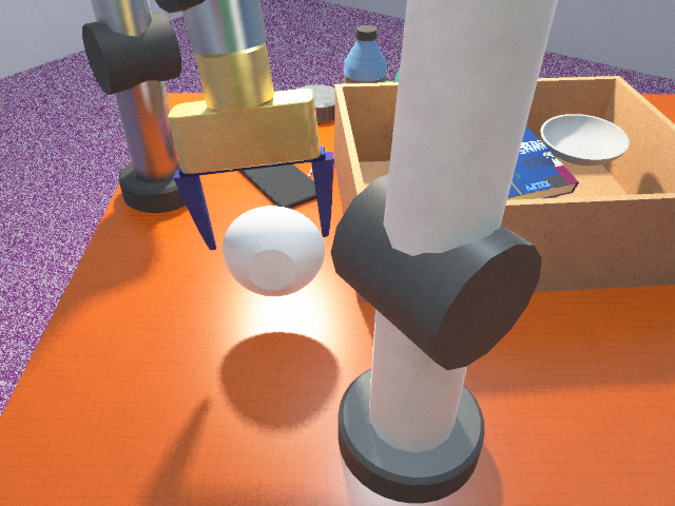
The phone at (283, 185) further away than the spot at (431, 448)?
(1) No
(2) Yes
2
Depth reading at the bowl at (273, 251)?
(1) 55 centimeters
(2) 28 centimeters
1
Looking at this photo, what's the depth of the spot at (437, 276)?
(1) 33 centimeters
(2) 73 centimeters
1
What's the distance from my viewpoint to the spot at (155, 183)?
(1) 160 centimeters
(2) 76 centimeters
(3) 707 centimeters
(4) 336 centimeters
2
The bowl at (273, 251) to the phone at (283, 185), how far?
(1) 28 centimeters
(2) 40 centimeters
1
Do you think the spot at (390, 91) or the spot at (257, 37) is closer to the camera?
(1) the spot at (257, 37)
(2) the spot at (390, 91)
1
